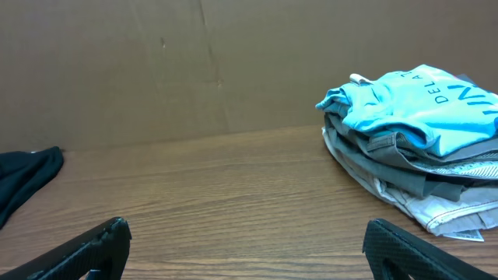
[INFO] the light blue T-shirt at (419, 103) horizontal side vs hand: right
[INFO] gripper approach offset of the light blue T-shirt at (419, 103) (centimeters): 28
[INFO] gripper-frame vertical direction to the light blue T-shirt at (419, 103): down
